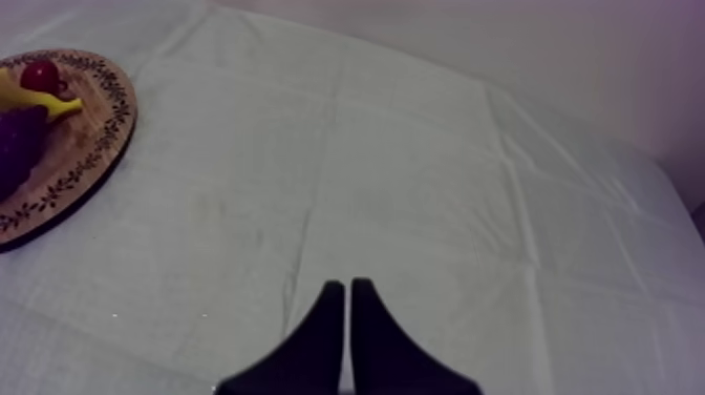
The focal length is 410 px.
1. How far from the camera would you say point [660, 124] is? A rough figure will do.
62 centimeters
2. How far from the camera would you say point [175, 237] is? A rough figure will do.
29 centimeters
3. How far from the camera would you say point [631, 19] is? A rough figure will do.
51 centimeters
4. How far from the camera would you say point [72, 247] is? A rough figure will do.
26 centimeters
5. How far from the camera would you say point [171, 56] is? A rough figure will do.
45 centimeters
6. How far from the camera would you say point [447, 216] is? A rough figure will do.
38 centimeters
